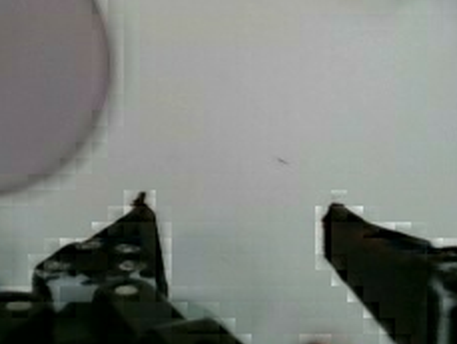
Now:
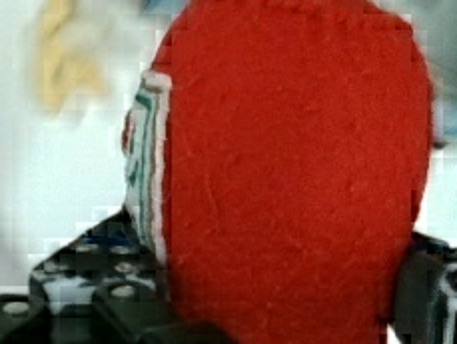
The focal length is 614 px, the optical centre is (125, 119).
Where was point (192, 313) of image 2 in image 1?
moved
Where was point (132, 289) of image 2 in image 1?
on the gripper
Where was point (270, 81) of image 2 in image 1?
out of view
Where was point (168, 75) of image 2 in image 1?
out of view
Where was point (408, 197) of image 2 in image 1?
moved
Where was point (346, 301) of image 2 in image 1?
moved
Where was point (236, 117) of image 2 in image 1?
out of view
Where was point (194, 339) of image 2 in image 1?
on the gripper
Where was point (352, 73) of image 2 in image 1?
out of view
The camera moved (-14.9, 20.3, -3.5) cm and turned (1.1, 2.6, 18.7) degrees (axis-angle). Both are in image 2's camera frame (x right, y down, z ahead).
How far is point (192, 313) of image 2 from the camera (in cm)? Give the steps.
Match in image 1: it moved, so can't triangulate
Estimated depth ≈ 13.0 cm
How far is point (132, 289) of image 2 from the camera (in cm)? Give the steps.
Match in image 1: it moves with the camera, so can't triangulate
Estimated depth ≈ 11.0 cm
